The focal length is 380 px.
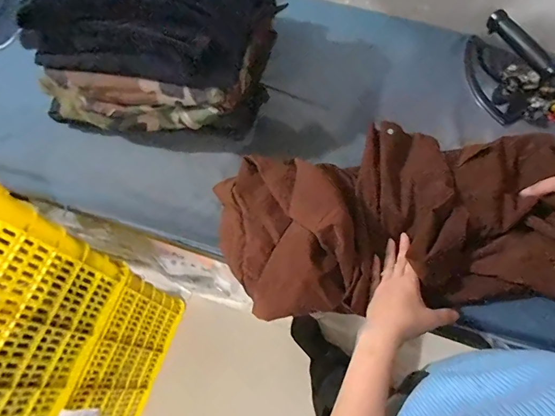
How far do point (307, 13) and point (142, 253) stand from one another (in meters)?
0.918

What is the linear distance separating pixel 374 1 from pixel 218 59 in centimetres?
41.9

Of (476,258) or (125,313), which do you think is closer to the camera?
(476,258)

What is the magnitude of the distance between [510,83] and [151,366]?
1288mm

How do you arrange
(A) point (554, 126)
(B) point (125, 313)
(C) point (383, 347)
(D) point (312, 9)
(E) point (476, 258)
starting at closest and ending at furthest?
(C) point (383, 347)
(E) point (476, 258)
(A) point (554, 126)
(D) point (312, 9)
(B) point (125, 313)

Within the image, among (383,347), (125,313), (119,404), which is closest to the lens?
(383,347)

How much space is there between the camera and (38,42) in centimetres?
59.3

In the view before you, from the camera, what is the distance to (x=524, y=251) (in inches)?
20.23

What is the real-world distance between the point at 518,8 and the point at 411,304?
63.5 cm

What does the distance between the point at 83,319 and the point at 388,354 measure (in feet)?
2.353

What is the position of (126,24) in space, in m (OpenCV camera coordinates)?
(-0.210, -0.258, 0.556)

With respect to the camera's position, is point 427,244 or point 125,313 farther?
point 125,313

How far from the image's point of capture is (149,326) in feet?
4.002

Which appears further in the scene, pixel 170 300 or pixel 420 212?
pixel 170 300

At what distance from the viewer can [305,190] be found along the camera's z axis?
559 mm

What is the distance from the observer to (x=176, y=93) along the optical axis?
0.609 m

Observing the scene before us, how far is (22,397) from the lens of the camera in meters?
0.770

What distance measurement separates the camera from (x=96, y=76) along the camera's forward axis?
61.2cm

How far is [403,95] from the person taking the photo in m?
0.745

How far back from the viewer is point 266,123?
722 mm

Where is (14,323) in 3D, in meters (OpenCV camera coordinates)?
(-0.457, 0.202, 0.703)

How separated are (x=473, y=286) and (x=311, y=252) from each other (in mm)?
234

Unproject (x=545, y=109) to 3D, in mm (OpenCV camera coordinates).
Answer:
(478, -176, 653)
